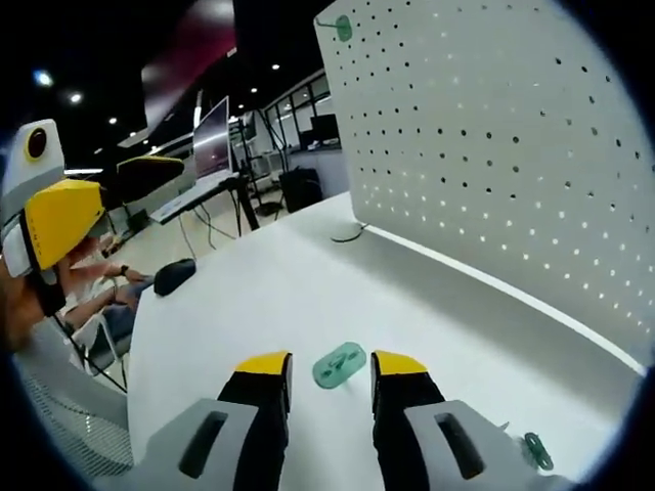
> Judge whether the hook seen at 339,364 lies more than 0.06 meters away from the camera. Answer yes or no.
Yes.
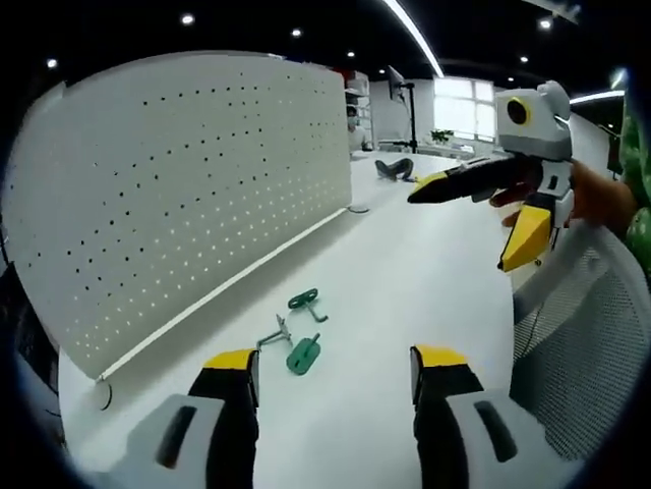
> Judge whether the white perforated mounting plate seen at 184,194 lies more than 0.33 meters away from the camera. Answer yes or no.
No.
